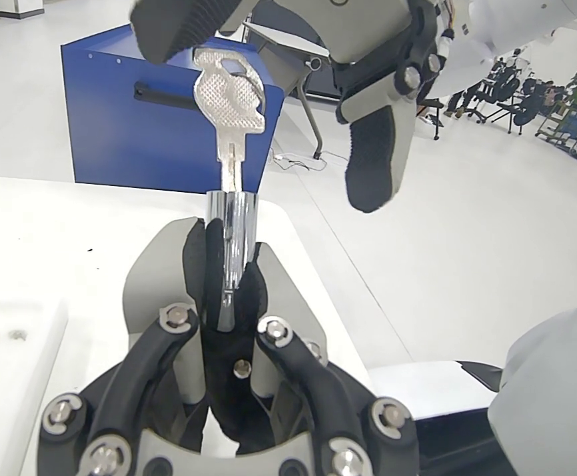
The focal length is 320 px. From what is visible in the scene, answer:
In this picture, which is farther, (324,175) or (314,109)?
(314,109)

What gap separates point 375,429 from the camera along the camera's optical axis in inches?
2.85

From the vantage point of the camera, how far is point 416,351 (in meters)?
1.380

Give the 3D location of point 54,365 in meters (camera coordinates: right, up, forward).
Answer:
(-0.239, -0.132, 0.283)

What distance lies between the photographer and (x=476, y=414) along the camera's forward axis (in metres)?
0.720

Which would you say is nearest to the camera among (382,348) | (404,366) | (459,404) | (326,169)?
(459,404)

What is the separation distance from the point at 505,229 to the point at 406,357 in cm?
188.2

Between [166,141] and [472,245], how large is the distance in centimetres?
225.0

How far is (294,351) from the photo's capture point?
0.083 m

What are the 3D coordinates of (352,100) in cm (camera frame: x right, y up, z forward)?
(3.0, 6.5, 16.1)

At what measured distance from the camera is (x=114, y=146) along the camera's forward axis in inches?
23.25

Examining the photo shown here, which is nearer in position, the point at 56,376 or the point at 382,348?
the point at 56,376

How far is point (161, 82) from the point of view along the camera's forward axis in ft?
1.808

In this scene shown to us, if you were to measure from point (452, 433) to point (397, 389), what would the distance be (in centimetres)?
12.9

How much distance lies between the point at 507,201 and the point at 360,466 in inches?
148.65

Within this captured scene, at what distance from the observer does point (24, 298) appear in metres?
0.287

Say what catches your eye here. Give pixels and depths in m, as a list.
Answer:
- key [229, 100]: 0.127 m
- lock [234, 225]: 0.114 m
- tabletop [20, 220]: 0.425 m

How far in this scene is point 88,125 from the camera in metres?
0.561
